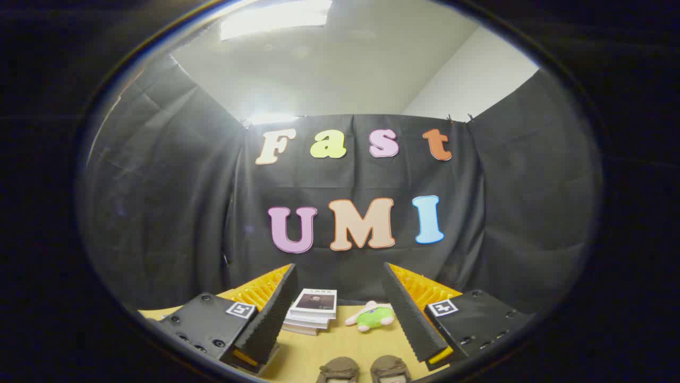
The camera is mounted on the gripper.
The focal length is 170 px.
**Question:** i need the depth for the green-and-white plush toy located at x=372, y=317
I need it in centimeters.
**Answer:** Approximately 46.2 centimetres.

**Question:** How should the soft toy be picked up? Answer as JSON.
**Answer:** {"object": "soft toy", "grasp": "around the body", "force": "gentle"}

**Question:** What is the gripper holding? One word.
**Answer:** Nothing

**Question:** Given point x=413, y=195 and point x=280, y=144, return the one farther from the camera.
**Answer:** Point x=280, y=144.

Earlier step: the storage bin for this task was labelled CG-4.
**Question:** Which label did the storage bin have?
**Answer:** It was CG-4.

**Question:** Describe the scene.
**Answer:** A fisheye view shows a light wooden table surrounded by black curtains, with colorful letters on the back curtain. Two black and yellow gripper fingers reach in from the sides. On the table are a small stack of flat items, a green and white soft toy, and a pair of brown objects at the near edge.

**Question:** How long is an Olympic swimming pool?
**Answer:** An Olympic swimming pool is 50 metres long.

